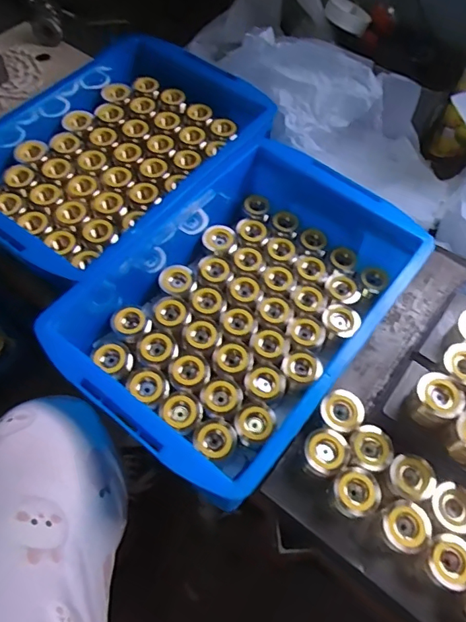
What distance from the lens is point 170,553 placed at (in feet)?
2.58

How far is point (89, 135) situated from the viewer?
0.59 m

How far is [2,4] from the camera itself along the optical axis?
0.73 meters

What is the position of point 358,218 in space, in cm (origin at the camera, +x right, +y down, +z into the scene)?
(14.2, -10.4, 54.5)

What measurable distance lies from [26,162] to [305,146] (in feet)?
1.13

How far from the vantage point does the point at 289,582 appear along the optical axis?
2.478 feet

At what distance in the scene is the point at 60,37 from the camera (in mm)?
666

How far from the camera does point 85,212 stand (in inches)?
21.16

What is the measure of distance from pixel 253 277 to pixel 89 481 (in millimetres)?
274

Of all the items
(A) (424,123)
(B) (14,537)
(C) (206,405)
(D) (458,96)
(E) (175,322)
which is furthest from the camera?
(A) (424,123)

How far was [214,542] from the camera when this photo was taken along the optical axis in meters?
0.79

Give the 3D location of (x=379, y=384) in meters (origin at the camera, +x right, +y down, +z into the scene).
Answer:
(0.155, 0.078, 0.508)

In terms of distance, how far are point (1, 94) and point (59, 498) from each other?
53.1cm

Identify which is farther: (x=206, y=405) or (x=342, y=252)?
(x=342, y=252)

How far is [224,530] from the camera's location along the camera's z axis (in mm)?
794

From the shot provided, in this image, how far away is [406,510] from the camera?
41.7 centimetres

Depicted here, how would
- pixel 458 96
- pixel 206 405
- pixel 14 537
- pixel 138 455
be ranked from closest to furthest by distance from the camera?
pixel 14 537
pixel 206 405
pixel 458 96
pixel 138 455

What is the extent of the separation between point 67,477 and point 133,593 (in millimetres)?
483

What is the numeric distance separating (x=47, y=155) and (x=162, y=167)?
139 mm

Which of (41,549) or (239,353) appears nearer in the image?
(41,549)

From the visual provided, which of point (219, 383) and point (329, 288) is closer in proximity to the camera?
point (219, 383)

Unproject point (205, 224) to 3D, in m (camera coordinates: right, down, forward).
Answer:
(-0.033, -0.103, 0.577)

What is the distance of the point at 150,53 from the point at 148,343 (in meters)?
0.41
